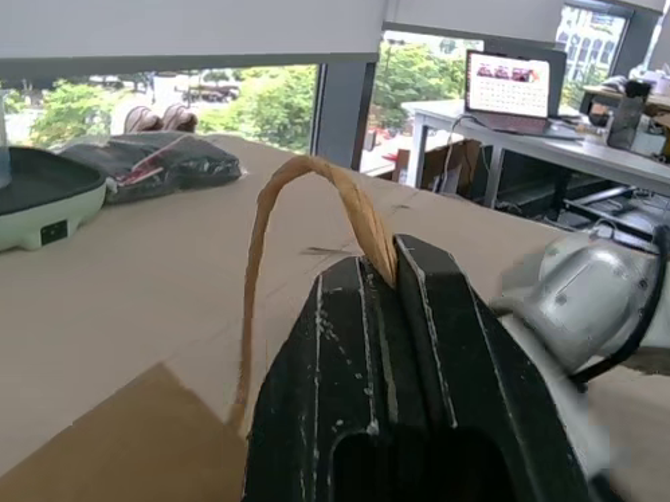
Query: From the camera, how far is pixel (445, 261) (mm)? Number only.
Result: 81
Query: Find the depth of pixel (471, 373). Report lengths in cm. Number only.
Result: 6.2
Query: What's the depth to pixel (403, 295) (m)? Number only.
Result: 0.077
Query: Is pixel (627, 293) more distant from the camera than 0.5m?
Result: No
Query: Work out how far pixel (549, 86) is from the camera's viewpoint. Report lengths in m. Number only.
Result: 1.640
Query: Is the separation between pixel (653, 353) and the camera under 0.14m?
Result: No
